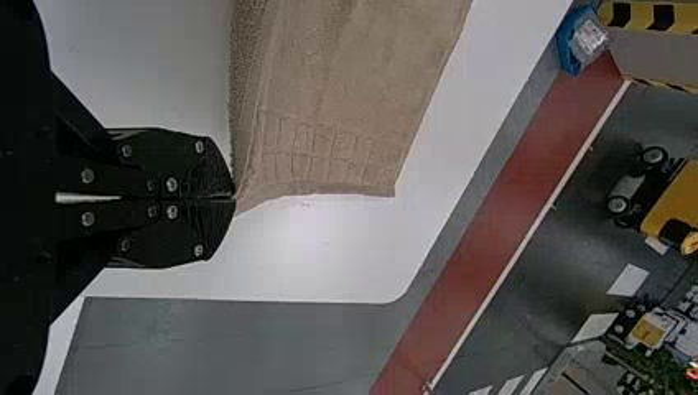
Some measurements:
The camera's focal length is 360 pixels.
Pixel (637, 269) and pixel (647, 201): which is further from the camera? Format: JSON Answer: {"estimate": "pixel (637, 269)"}
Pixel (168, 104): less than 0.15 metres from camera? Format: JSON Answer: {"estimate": false}
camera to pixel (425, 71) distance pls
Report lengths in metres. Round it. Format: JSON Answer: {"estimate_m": 0.4}
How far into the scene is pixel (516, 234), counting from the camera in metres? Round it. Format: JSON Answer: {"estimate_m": 2.7}
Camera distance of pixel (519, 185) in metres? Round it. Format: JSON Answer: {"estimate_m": 2.3}
